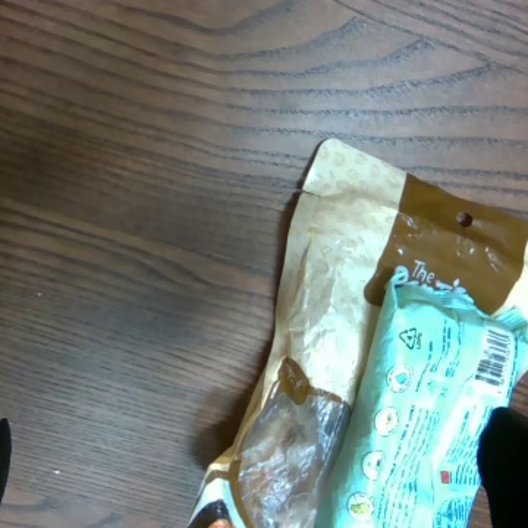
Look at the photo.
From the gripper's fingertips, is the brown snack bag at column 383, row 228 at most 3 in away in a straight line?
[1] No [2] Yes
1
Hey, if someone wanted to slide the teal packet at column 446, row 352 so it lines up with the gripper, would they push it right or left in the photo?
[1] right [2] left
2
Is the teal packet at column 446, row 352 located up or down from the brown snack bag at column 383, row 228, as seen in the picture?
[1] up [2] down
2
